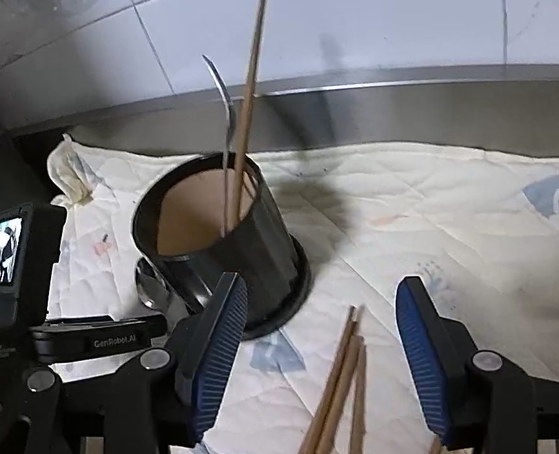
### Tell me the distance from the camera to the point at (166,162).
roughly 0.442 m

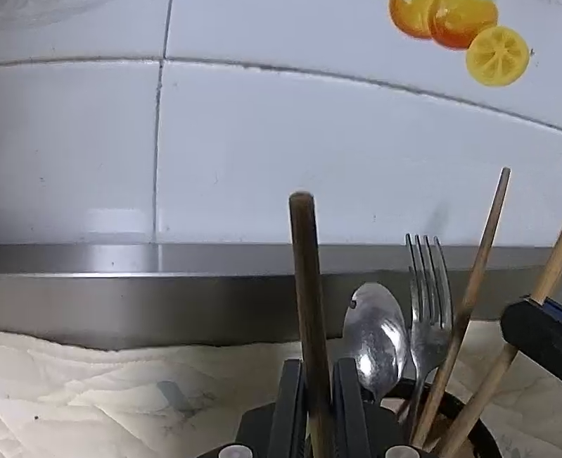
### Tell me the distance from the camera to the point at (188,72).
roughly 0.192 m

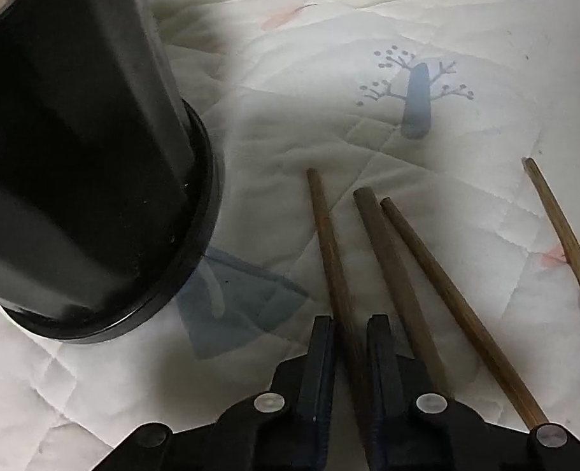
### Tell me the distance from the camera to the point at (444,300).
roughly 0.129 m

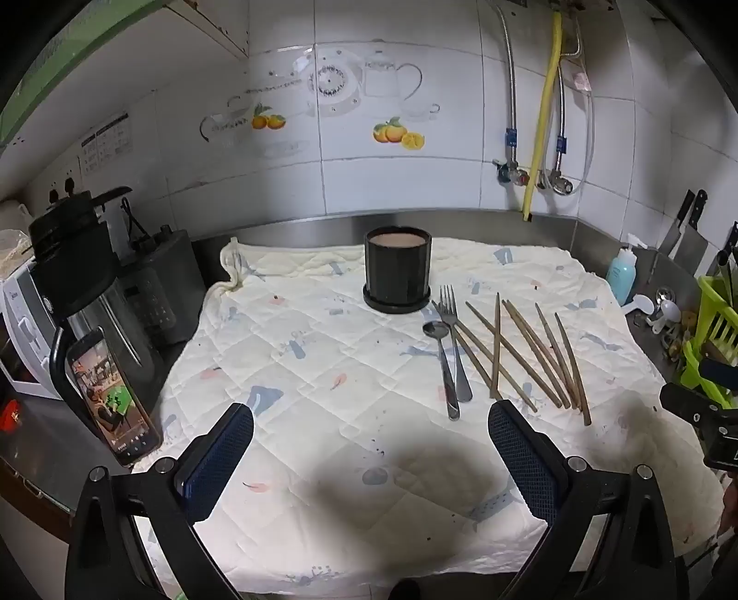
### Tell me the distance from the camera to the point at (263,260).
roughly 0.532 m

